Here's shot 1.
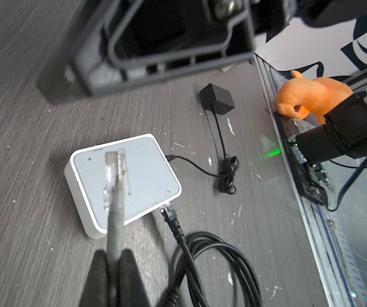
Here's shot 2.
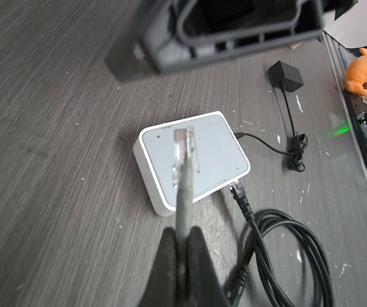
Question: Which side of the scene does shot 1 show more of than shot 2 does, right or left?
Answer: right

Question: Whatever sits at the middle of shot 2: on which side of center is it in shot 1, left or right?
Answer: left

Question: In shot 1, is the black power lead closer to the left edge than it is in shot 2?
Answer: yes

